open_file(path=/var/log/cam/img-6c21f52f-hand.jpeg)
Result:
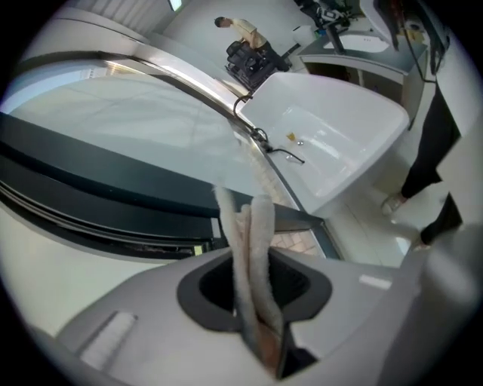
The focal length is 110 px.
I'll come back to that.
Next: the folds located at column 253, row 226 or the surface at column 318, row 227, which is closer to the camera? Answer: The folds located at column 253, row 226 is closest.
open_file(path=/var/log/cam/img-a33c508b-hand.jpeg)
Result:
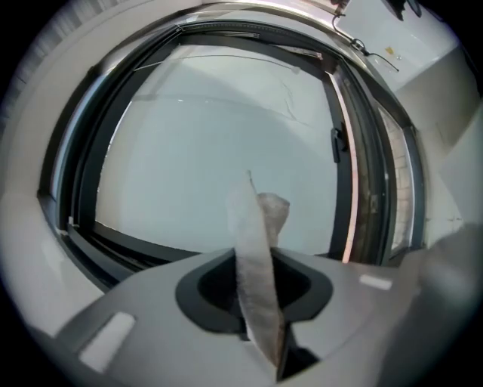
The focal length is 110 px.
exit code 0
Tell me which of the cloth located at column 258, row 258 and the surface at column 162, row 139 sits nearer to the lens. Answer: Should be the cloth located at column 258, row 258.
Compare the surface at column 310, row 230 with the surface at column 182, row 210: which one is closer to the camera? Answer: The surface at column 182, row 210 is nearer.
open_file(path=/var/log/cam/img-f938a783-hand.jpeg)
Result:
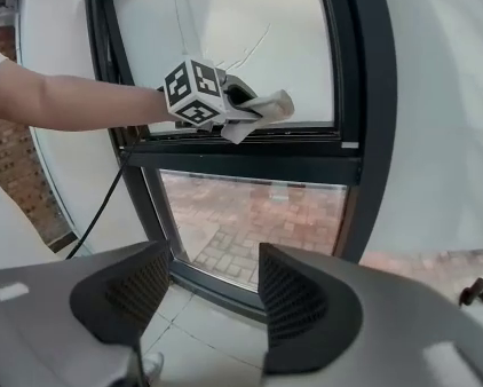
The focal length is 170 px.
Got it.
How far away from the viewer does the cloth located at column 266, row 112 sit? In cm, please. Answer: Looks like 30.6 cm.
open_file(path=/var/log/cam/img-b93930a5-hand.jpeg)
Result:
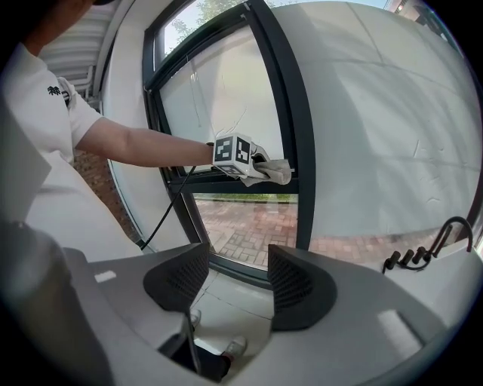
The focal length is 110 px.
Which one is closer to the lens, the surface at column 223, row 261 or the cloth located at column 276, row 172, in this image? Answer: the cloth located at column 276, row 172
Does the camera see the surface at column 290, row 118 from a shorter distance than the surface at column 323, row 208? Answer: yes
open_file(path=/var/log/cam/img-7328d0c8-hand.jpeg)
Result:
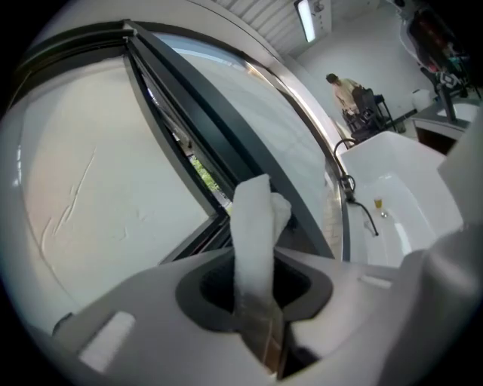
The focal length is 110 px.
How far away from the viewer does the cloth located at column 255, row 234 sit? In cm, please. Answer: It's 9.8 cm away.
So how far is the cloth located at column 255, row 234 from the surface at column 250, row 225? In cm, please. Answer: ~0.9 cm
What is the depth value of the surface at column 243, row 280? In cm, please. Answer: I'd say 8.6 cm.
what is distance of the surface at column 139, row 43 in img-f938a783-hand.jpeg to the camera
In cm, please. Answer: Close to 43.8 cm.
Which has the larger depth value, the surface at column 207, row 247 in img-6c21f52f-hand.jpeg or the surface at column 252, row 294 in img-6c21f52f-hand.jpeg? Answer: The surface at column 207, row 247 in img-6c21f52f-hand.jpeg sits farther back.
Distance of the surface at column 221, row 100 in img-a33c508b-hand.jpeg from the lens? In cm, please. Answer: Somewhere near 25.4 cm.
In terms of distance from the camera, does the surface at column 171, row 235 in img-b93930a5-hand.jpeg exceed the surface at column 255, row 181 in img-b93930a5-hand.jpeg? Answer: yes
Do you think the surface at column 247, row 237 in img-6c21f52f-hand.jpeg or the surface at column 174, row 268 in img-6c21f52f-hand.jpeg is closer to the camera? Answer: The surface at column 174, row 268 in img-6c21f52f-hand.jpeg, by the look of it.
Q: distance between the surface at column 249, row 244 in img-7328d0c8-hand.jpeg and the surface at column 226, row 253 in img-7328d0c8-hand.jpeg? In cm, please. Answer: The distance is about 2.2 cm.
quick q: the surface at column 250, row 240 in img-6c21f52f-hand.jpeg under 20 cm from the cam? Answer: yes
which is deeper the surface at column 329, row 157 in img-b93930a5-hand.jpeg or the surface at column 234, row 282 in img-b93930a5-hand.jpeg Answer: It would be the surface at column 234, row 282 in img-b93930a5-hand.jpeg.
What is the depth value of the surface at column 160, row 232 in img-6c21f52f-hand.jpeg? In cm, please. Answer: Depth: 11.4 cm.
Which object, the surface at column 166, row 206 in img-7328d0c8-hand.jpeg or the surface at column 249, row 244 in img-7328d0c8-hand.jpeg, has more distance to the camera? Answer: The farther one is the surface at column 166, row 206 in img-7328d0c8-hand.jpeg.
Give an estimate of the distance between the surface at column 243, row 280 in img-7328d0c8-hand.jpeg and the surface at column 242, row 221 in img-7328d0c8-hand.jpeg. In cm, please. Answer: ~5.4 cm
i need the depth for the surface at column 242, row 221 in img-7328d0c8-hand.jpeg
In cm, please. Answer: 10.5 cm or so.
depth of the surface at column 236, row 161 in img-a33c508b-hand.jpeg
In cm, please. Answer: Roughly 24.4 cm.
